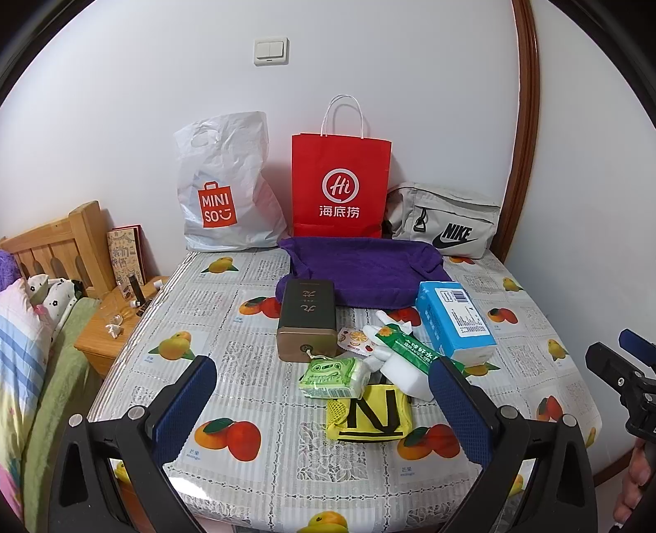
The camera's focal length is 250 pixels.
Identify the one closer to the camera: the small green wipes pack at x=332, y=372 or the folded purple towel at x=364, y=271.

The small green wipes pack.

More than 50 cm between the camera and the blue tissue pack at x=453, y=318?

No.

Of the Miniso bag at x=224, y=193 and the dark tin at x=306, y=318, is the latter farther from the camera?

No.

